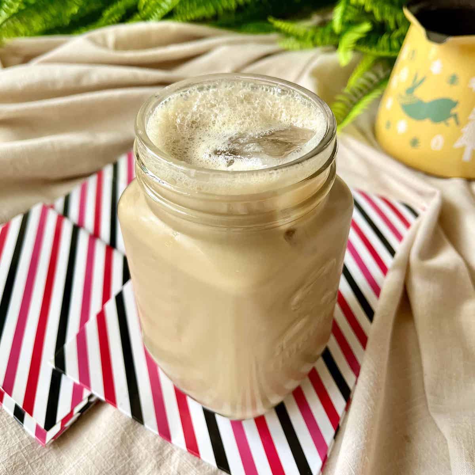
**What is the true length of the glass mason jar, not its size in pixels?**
Lengthwise, the glass mason jar comes in at around 114 millimeters.

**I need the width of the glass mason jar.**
The true width of the glass mason jar is 71 millimeters.

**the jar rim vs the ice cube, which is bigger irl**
When sizing up the jar rim and the ice cube, the larger one is the jar rim.

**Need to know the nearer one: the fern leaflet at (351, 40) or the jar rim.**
From the camera's viewpoint, the closer of the fern leaflet at (351, 40) and the jar rim is the jar rim.

